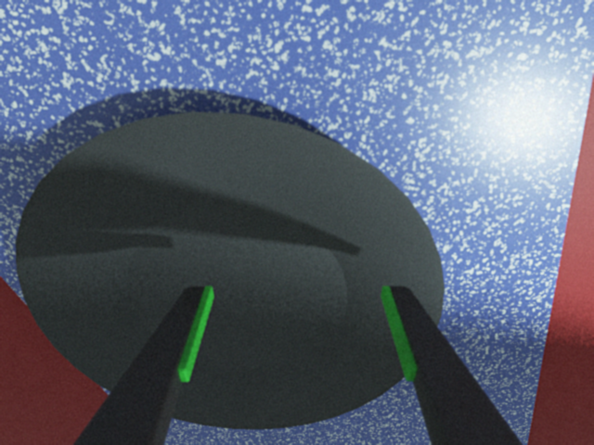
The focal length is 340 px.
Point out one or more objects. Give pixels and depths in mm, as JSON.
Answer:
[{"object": "plate", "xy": [242, 235], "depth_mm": 138}]

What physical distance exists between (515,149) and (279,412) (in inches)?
6.64

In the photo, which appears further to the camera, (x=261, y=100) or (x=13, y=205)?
(x=13, y=205)

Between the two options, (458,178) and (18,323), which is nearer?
(458,178)

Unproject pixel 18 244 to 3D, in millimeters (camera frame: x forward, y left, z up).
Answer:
(128, 104, -8)

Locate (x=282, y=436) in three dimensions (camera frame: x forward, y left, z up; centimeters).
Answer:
(22.4, 0.9, -14.0)

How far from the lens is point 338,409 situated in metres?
0.182

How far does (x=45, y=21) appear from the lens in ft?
0.340

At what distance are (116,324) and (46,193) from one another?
0.072m

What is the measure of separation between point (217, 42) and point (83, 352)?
0.495 feet

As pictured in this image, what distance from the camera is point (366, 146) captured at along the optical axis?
0.401 ft

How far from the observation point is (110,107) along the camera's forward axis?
0.382ft

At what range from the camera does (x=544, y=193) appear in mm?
131

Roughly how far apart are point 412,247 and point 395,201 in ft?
0.071

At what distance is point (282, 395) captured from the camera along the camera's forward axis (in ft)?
0.600

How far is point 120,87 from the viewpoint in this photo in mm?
113

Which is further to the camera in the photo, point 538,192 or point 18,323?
point 18,323

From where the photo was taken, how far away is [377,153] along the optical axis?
0.405 ft
